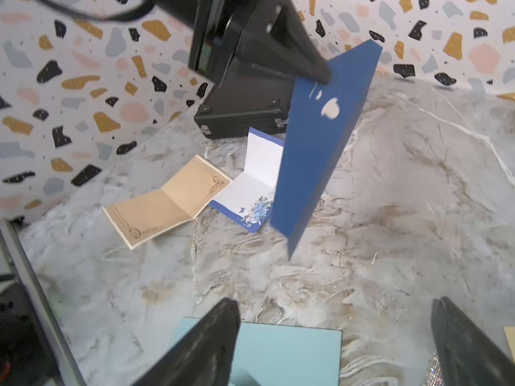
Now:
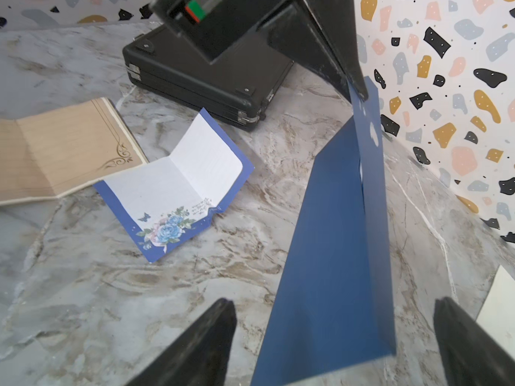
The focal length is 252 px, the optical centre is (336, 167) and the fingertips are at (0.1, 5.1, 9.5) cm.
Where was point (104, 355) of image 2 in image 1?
[247, 290]
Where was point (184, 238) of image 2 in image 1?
[268, 213]
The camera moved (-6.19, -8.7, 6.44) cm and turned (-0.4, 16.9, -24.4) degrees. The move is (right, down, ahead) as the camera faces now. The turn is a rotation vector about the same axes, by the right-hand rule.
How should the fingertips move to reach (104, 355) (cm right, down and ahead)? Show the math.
Same point in image 1: (247, 290)
Lens distortion: small
Without the rotation = (247, 290) rotated by (0.4, -16.9, 24.4) degrees = (97, 238)
Disparity in y = 238 - 355 = -117 px
Pixels from centre = 238 - 167 = 71 px
Depth = (focal length * move down - pixels from centre * move ahead) / disparity = (252 * (-8.7) - 71 * 6.44) / (-117) = (-2192.4 - 457.24) / (-117) = -2649.64 / (-117) = 22.6 cm
Right of the camera ~ -20.9 cm
Down from the camera ~ 15.8 cm
From the fingertips = (right, down, depth) - fingertips = (-20.9, 15.8, 22.6) - (0.1, 5.1, 9.5) = (-21.0, 10.7, 13.1) cm
Between the fingers? no
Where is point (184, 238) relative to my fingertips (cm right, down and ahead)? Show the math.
Same point in image 1: (268, 213)
Lens distortion: small
Without the rotation = (268, 213) rotated by (0.4, -16.9, 24.4) degrees = (165, 164)
Disparity in y = 164 - 238 = -74 px
Pixels from centre = 164 - 167 = -3 px
Depth = (focal length * move down - pixels from centre * move ahead) / disparity = (252 * (-8.7) - (-3) * 6.44) / (-74) = (-2192.4 - (-19.32)) / (-74) = -2173.08 / (-74) = 29.4 cm
Right of the camera ~ -17.8 cm
Down from the camera ~ 7.7 cm
From the fingertips = (right, down, depth) - fingertips = (-17.8, 7.7, 29.4) - (0.1, 5.1, 9.5) = (-17.9, 2.6, 19.9) cm
Between the fingers? no
